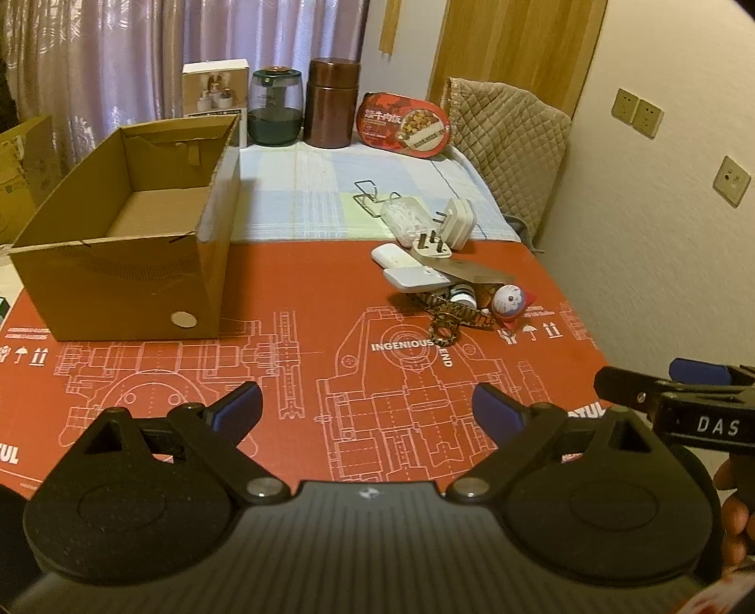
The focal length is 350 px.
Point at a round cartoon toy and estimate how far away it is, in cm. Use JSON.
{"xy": [510, 300], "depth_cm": 38.4}
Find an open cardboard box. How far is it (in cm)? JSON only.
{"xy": [128, 265], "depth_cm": 24.8}
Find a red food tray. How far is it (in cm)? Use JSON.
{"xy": [404, 125], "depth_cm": 71.0}
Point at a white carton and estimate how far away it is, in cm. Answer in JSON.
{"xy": [217, 90], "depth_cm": 55.3}
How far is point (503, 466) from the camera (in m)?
0.07
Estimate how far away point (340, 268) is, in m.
0.45
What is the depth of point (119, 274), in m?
0.25
